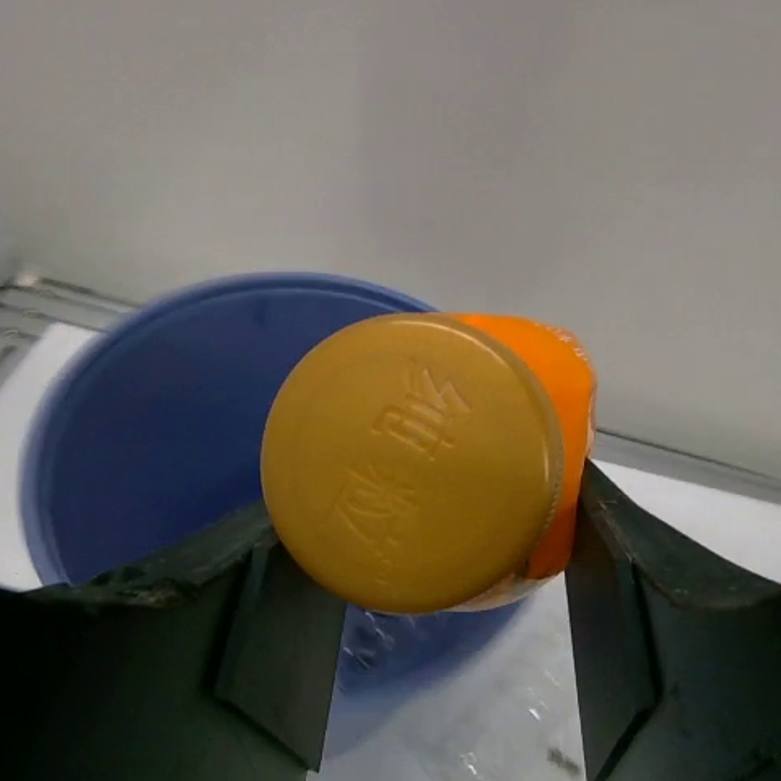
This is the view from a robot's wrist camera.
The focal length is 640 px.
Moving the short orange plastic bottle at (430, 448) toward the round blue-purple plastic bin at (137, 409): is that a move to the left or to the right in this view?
left

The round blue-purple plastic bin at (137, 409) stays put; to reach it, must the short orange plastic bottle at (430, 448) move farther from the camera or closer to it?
farther

